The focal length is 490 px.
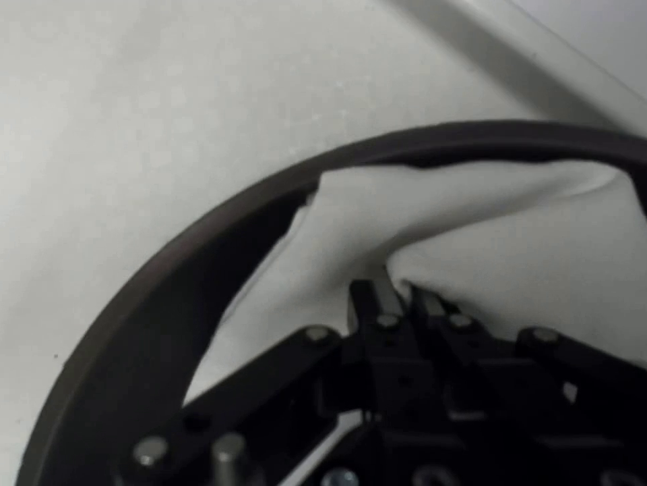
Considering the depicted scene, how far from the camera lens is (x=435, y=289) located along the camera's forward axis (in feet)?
0.504

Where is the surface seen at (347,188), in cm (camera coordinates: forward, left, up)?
(16.2, -0.8, 1.8)

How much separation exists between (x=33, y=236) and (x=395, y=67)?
16.4 cm

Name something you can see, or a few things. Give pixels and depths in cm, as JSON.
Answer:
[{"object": "towel", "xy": [544, 270], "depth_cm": 15.6}]

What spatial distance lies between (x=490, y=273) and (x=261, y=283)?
2.92 inches

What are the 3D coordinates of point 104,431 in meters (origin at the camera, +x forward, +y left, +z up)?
(0.175, 0.079, -0.068)

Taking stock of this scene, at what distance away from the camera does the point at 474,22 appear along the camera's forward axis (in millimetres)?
195

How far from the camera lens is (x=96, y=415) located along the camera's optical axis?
0.170 metres

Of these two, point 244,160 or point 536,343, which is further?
point 244,160

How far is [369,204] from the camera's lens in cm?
16.1

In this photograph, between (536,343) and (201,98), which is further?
(201,98)

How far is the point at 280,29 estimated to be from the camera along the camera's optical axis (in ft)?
0.656

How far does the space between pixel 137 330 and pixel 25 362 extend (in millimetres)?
71

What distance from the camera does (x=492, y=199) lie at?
0.531 ft

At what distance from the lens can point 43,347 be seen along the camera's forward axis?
20.1 centimetres

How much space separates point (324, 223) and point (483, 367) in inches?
2.89

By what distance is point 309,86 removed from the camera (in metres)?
0.202

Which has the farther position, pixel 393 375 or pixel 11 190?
pixel 11 190
